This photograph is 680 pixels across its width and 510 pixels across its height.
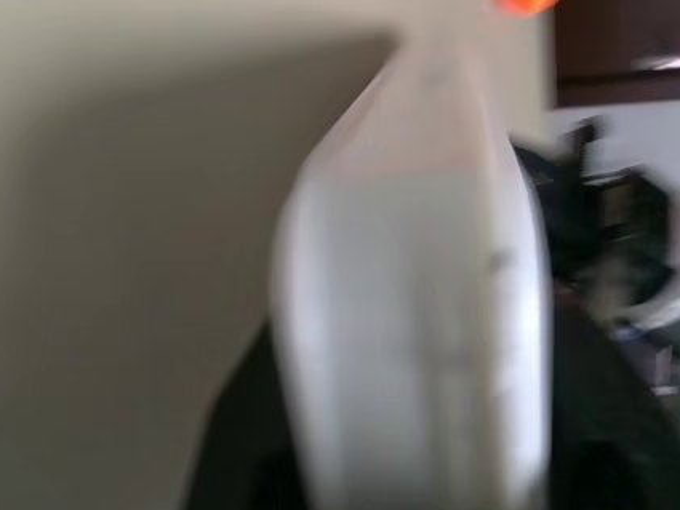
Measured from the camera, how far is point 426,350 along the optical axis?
7.1 centimetres

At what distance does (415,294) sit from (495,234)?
0.038ft

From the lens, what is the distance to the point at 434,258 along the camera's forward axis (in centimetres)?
7.2

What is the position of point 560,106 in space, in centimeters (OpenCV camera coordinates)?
(72.8, -49.0, 206.0)

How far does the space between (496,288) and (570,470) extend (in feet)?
0.081

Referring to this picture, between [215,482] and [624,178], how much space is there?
28.6cm

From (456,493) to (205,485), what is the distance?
0.029 metres

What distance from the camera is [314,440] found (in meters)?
0.077

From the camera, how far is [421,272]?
0.072 m

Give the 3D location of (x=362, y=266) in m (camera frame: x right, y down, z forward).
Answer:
(0.003, 0.001, 0.074)

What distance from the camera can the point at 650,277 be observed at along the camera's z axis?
0.916ft

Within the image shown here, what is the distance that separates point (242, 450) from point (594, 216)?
27.1cm

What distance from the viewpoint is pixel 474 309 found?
0.071m

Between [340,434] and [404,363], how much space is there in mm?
12

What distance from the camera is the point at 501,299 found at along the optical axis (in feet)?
0.233

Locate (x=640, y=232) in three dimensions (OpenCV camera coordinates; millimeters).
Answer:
(138, -10, 284)

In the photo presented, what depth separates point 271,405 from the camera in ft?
0.266

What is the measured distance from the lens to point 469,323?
0.071 m
